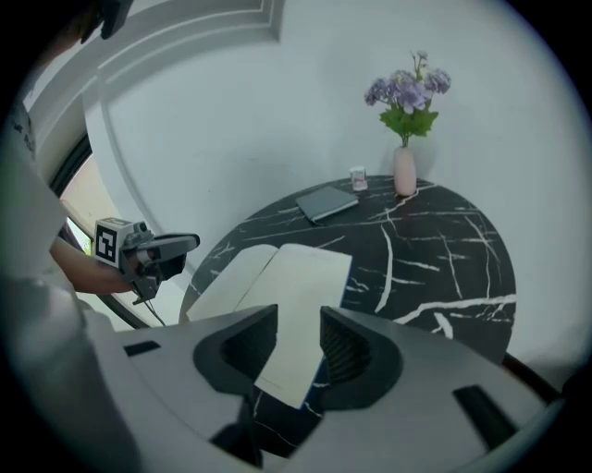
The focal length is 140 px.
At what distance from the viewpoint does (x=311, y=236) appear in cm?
32.0

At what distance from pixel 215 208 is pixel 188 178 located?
183 millimetres

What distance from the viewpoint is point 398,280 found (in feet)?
0.523

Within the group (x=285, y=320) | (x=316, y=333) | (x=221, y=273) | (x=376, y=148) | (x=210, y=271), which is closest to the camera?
(x=316, y=333)

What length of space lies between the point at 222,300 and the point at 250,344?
222 millimetres

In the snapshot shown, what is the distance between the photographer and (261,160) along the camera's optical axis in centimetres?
60.6

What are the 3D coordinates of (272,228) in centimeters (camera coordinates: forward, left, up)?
(43.5, 8.2, 2.6)

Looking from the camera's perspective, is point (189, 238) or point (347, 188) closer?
point (189, 238)

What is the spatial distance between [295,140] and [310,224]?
53.9 cm

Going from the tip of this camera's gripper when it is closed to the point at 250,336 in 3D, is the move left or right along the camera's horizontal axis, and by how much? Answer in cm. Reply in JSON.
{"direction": "left", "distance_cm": 1.9}

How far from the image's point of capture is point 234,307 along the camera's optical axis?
21.7 centimetres

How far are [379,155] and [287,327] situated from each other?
64.1 centimetres

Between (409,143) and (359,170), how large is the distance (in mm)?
218

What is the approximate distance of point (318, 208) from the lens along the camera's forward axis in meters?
0.398

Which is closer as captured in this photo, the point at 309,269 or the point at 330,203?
the point at 309,269

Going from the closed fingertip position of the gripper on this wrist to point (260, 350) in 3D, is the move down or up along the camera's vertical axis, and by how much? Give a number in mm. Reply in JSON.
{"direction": "down", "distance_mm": 20}

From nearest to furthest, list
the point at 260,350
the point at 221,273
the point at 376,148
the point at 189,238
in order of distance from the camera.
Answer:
1. the point at 260,350
2. the point at 189,238
3. the point at 221,273
4. the point at 376,148

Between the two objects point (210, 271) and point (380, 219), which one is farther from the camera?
point (210, 271)

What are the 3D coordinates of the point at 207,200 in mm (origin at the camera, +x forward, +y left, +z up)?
(559, 413, 164)

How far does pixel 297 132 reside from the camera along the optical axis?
626 mm

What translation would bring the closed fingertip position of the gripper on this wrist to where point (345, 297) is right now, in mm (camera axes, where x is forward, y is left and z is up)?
(66, -70, -28)

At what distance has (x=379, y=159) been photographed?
47.8cm

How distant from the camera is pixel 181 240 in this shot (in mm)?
192

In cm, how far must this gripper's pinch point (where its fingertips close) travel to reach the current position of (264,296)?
13.3

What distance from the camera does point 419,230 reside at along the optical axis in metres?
0.210

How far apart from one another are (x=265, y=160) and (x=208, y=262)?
1.708 ft

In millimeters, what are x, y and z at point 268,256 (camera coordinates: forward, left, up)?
(306, 66, -44)
